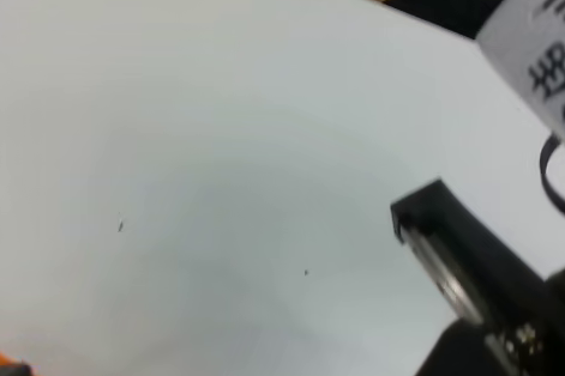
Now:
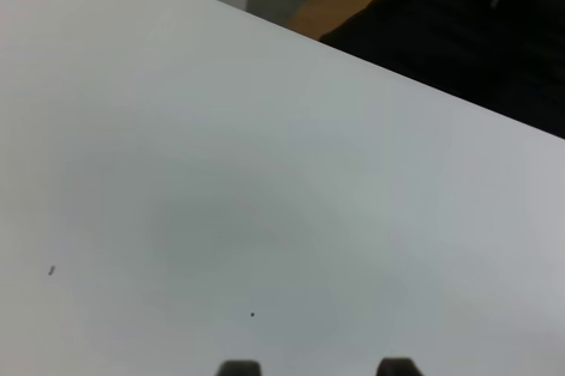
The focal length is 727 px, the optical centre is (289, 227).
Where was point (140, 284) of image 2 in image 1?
[198, 255]
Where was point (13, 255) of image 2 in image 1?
[84, 227]
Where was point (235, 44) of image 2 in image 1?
[289, 27]
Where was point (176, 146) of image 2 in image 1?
[232, 126]
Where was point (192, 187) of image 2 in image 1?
[246, 165]
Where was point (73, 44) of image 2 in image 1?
[137, 29]
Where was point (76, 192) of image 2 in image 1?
[139, 169]
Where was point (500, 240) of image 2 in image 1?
[544, 218]
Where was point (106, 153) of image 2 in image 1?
[166, 133]
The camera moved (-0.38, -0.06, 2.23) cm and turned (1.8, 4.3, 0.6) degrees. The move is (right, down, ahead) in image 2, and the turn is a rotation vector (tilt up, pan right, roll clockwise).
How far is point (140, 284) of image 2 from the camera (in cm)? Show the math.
Same point in image 1: (198, 255)
Lens distortion: small
With the camera's turn undone = (198, 255) rotated by (-1.8, -4.3, -0.6) degrees = (142, 280)
Parallax in y = 280 - 284 = -4 px, too small to triangulate
Estimated depth ≈ 36.8 cm
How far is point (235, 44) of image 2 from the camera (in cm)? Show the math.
Same point in image 1: (289, 27)
Lens distortion: small
With the camera's turn undone = (289, 27) rotated by (-1.8, -4.3, -0.6) degrees = (233, 51)
Parallax in y = 51 - 44 = 7 px, too small to triangulate
Estimated depth ≈ 51.5 cm
